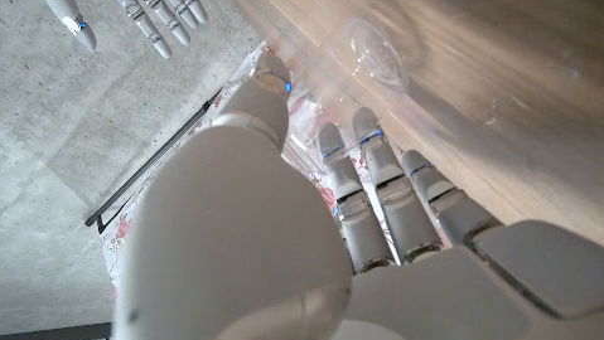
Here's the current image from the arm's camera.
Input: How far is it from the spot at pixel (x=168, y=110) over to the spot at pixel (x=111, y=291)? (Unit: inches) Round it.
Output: around 38 inches
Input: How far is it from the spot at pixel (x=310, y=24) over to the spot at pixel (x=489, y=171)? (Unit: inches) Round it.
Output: around 8 inches
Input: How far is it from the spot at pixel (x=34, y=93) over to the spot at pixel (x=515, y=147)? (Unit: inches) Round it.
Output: around 39 inches
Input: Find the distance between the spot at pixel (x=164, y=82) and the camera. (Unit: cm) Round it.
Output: around 88 centimeters
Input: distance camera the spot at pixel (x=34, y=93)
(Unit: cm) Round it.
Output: around 74 centimeters
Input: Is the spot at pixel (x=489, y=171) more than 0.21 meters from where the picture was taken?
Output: nope
